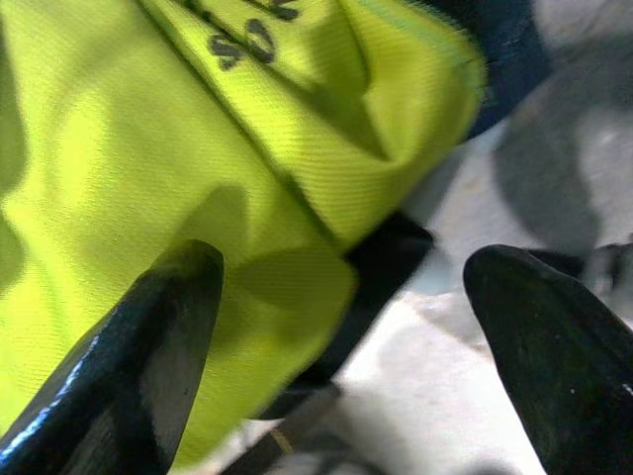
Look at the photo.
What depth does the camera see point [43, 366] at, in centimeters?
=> Depth: 10.5 centimeters.
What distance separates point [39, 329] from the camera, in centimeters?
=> The depth is 10.6 centimeters.
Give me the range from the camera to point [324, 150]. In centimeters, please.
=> Somewhere near 10.3 centimeters.
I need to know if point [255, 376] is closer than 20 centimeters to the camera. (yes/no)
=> yes
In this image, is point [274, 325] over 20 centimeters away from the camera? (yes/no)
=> no
